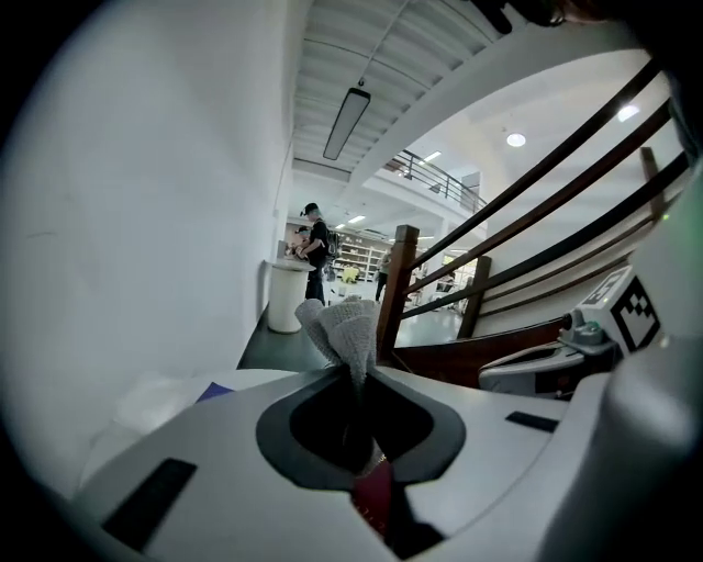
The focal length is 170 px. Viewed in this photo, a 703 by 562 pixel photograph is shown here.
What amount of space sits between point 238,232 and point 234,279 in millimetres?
287

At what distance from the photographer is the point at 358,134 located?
70.32 inches

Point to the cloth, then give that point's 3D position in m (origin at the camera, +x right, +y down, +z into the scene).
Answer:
(346, 327), at (-0.004, 0.027, 0.100)

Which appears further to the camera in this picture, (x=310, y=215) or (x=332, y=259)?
(x=332, y=259)

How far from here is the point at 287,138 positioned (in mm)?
1553

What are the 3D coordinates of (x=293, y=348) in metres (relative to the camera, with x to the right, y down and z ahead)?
(-0.570, 0.620, 1.474)

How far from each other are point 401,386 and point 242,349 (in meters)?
1.393

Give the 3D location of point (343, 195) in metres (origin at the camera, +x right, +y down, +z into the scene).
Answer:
(-0.270, -2.258, 3.974)

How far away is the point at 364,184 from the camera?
2990mm

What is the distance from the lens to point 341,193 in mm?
3913

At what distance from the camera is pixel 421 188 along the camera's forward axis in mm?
3327

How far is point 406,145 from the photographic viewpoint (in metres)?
1.564

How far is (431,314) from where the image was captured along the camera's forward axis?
12.181 ft

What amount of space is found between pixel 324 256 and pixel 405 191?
7.975ft

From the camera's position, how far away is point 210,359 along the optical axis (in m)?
0.568

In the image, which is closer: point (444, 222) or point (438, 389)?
point (438, 389)

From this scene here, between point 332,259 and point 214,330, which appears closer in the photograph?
point 214,330

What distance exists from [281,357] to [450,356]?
4.302 feet
